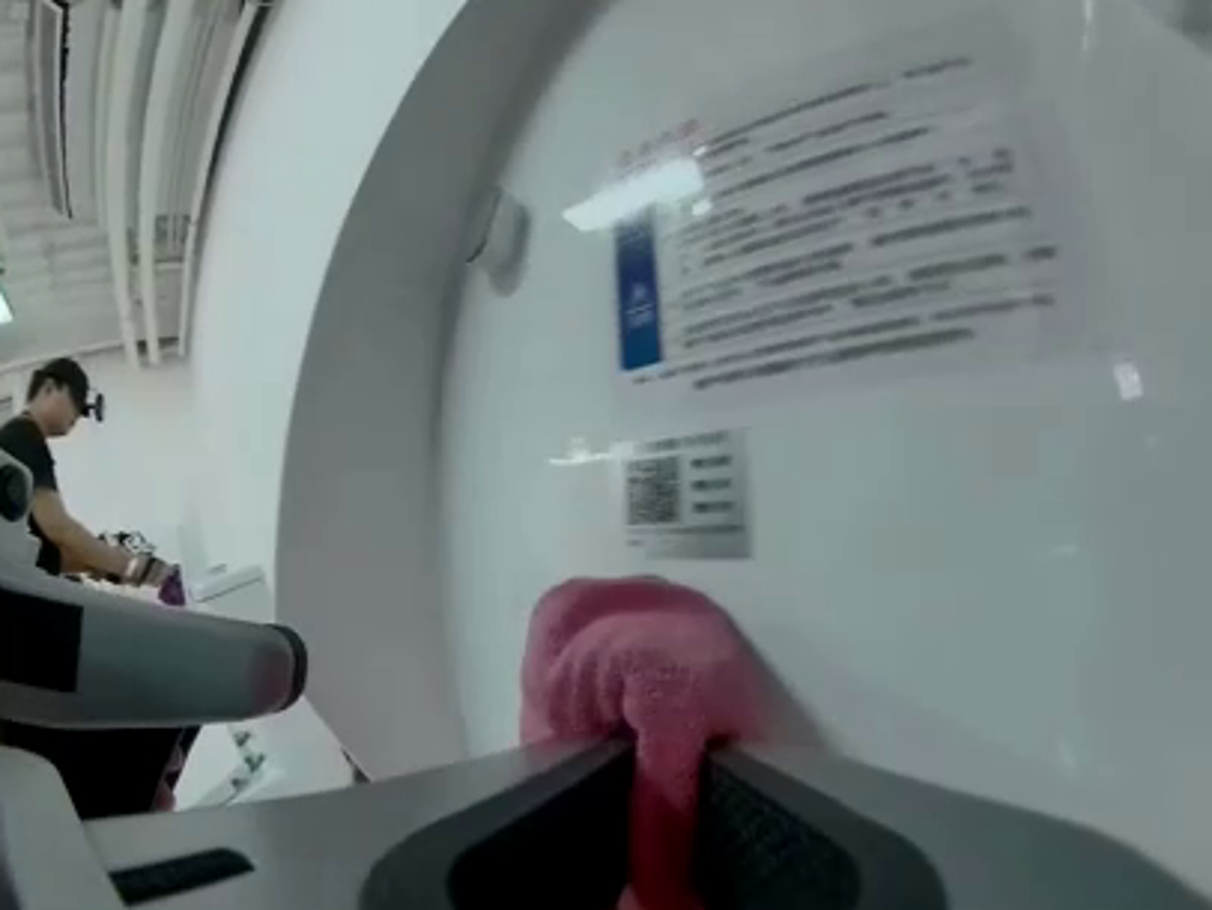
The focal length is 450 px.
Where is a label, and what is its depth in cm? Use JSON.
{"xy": [688, 490], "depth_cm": 13.7}
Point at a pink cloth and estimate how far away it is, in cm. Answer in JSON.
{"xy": [646, 660], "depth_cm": 10.8}
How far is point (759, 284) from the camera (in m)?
0.121
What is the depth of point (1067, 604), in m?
0.085
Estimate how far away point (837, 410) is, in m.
0.113
